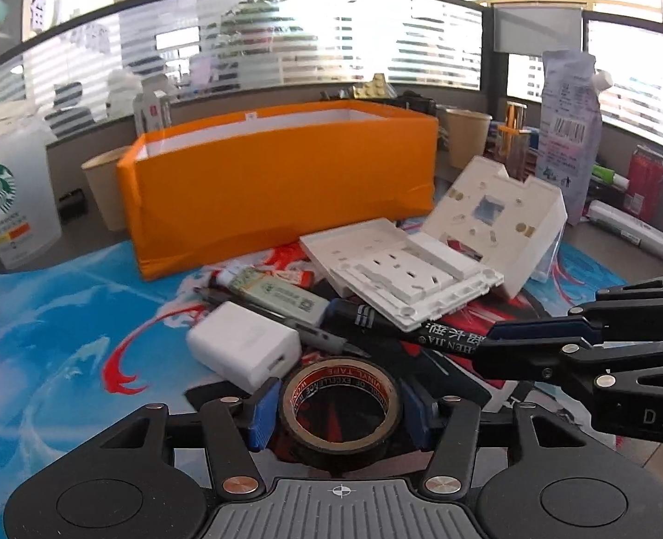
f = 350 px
Prompt: If you measured from the camera, would the point at [314, 204] or the point at [356, 72] be closer?
Response: The point at [314, 204]

Prompt: Q: distance between the point at [356, 72] and the point at [547, 289]?
Response: 0.529 m

Prompt: Which is further into the scene, the point at [234, 327] or the point at [310, 41]?
Response: The point at [310, 41]

